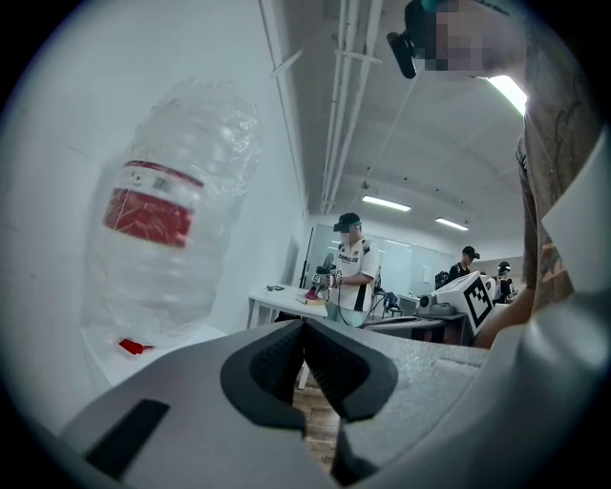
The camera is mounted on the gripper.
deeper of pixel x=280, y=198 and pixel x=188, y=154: pixel x=280, y=198
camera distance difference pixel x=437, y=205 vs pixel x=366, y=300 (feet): 7.6
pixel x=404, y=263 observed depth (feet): 13.8
